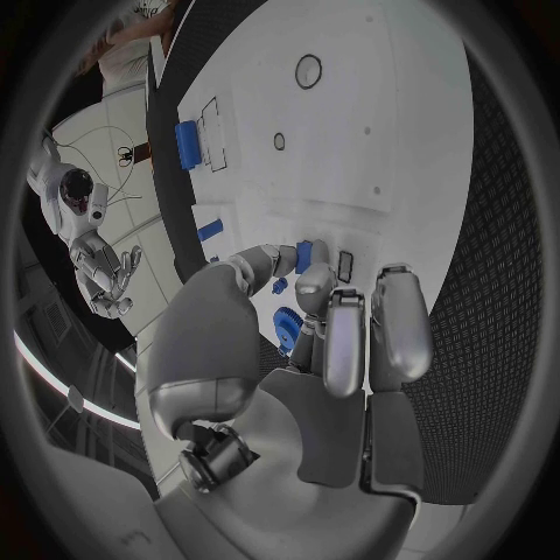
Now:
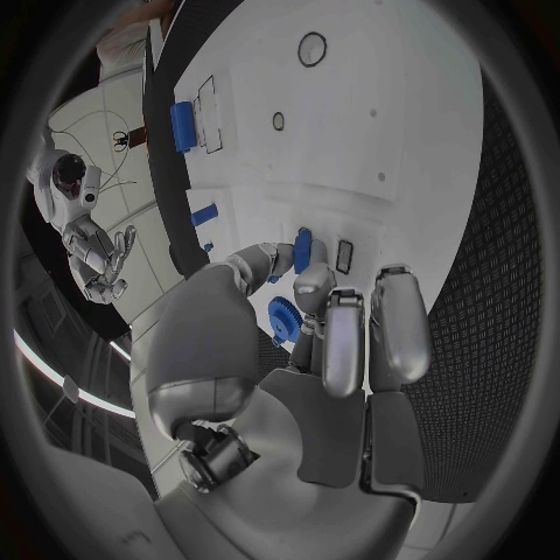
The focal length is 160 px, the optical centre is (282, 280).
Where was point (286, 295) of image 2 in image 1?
[291, 305]
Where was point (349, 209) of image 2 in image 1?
[348, 222]
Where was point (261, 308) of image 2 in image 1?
[266, 317]
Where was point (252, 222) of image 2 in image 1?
[257, 236]
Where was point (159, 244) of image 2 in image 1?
[164, 257]
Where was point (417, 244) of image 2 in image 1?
[413, 251]
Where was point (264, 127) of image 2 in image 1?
[266, 147]
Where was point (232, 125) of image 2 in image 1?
[235, 144]
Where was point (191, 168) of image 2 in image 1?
[196, 185]
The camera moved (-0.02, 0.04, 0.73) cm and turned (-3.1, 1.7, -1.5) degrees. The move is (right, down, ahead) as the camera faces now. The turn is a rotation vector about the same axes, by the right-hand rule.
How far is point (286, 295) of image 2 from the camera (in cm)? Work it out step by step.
In image 1: (291, 305)
Lens distortion: small
With the camera's turn undone = (291, 305) rotated by (3.1, -1.7, 1.5) degrees = (286, 296)
Disparity in y = 296 - 295 = 1 px, too small to triangulate
Depth by eye ≈ 20.2 cm
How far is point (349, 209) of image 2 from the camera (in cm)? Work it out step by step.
In image 1: (348, 222)
Lens distortion: too large to triangulate
Depth by eye ≈ 10.2 cm
